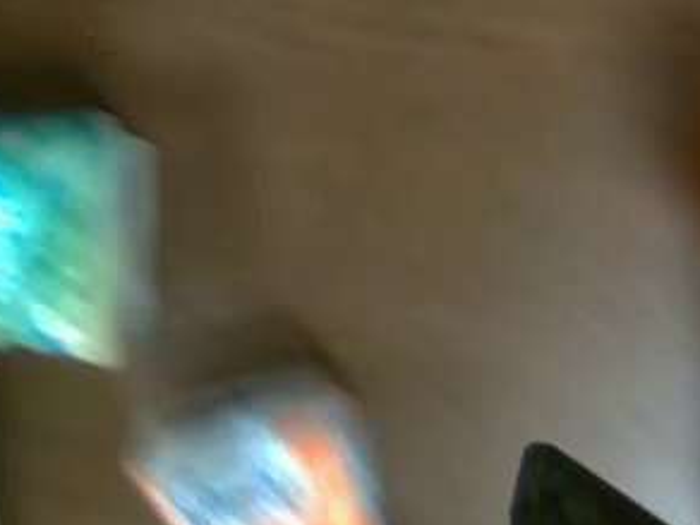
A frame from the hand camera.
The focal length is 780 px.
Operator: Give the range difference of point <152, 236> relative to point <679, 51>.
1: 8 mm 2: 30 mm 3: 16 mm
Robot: 2
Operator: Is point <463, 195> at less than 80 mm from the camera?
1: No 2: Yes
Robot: 1
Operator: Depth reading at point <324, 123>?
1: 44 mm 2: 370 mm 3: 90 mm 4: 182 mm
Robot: 4
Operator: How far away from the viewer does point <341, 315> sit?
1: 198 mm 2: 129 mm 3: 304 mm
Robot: 1
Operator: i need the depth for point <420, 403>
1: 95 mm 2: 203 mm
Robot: 2
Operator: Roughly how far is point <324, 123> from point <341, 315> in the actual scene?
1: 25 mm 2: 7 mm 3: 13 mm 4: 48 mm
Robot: 4
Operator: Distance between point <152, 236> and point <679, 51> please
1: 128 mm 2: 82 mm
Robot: 1
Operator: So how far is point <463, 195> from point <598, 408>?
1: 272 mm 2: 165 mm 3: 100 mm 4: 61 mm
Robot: 4
